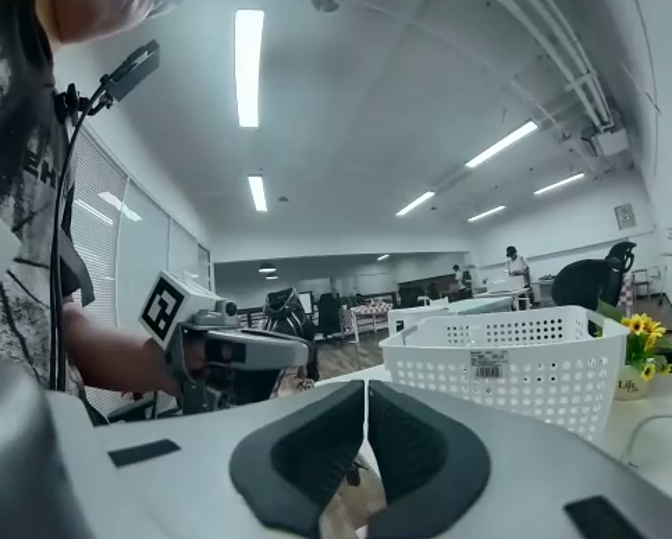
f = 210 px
Measure point (509, 112) to point (231, 244), straight line. (Unit: cm) A rough figure will do. Spell it out.
six hundred nineteen centimetres
Which sits further from the lens, point (331, 284) or point (231, 244)?
point (331, 284)
Would you say point (509, 112) is behind point (217, 199), depth-wise, from the camera's view? (yes/no)
no
How far is point (493, 283) from me, looking through this camera? (Unit: cm) A rough figure will do. Spell it out.
three hundred twenty-one centimetres
